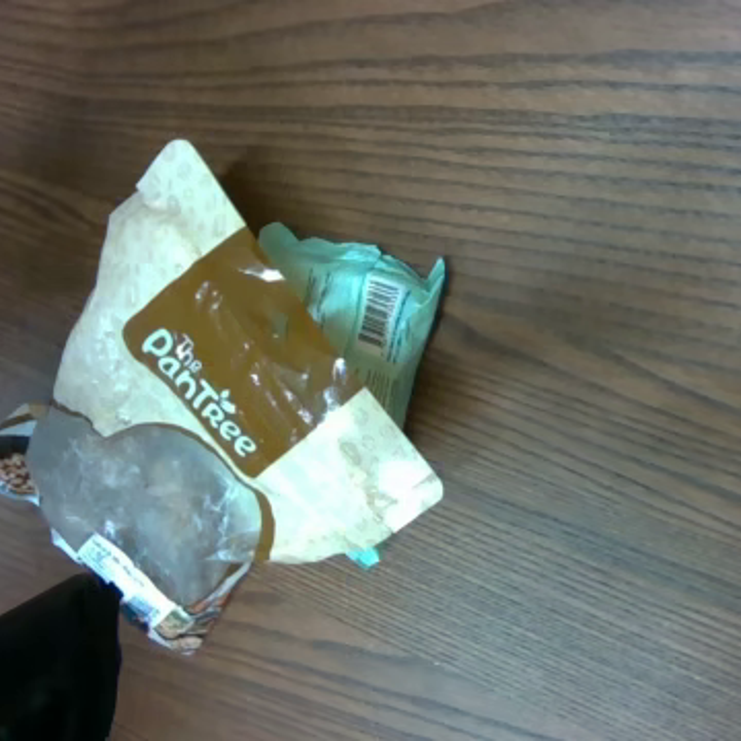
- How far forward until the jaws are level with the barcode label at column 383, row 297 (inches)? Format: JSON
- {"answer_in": 6.6}
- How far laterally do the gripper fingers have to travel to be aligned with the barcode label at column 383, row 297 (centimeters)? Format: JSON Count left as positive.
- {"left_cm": 3.4}
